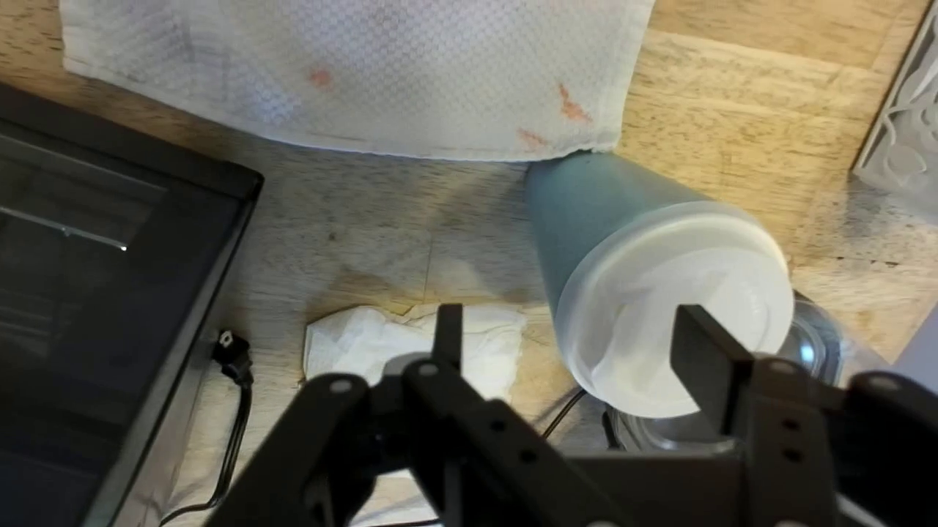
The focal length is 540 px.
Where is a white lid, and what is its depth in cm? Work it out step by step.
Position in the image: (695, 255)
Edge pixels: (576, 379), (770, 237)
Size in pixels = √((770 − 576)² + (379 − 237)²) = 240 px
Physical size ≈ 8.5 cm
Distance from the camera = focal length × physical size / size in pixels = 540 × 8.5 / 240 = 19.1 cm
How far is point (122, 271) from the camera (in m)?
0.192
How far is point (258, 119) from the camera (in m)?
0.257
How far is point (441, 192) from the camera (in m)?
0.311
